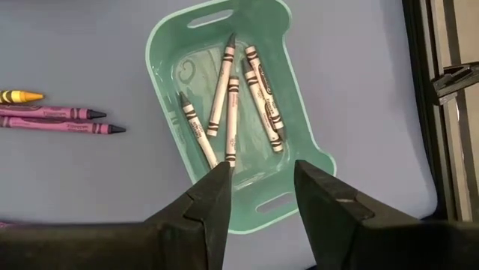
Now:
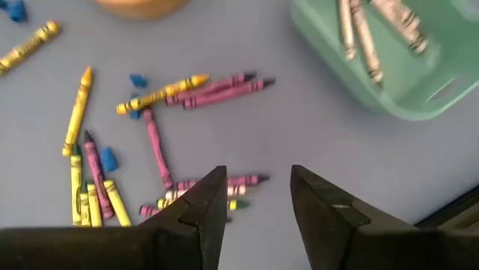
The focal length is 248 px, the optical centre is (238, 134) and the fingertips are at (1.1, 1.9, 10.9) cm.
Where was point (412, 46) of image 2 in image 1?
[273, 142]
